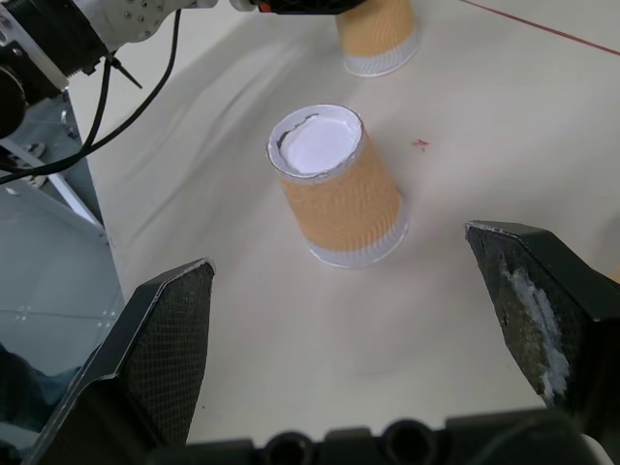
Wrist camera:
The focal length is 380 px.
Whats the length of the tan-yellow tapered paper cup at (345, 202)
10.2 cm.
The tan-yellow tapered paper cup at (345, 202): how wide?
5.6 cm.
